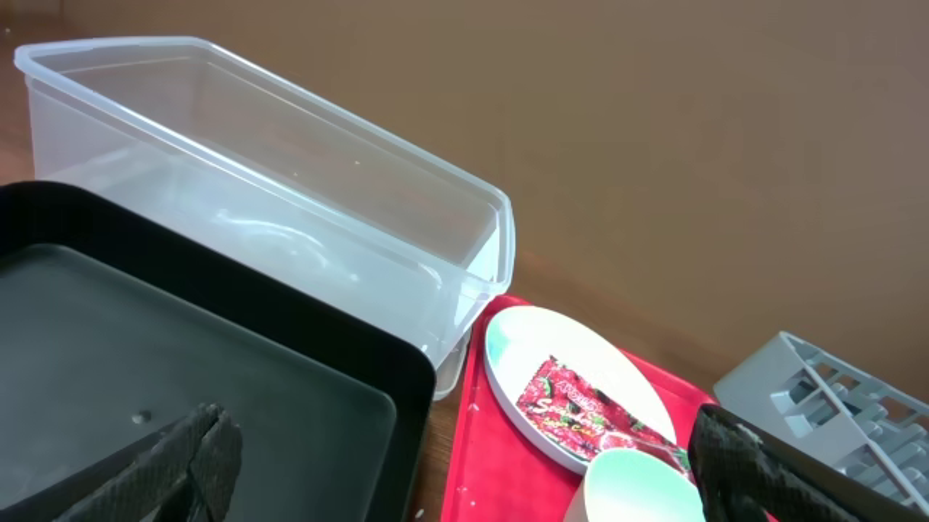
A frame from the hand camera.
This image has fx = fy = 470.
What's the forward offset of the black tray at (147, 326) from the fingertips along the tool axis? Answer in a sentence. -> The forward distance from the fingertips along the approach axis to the black tray is 162 mm.
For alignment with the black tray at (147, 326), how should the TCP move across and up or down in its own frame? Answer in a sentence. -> Aligning the claw with the black tray at (147, 326) in the end effector's frame takes 190 mm to the left and 85 mm down.
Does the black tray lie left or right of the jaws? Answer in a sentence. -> In this image, the black tray sits on the gripper's left.
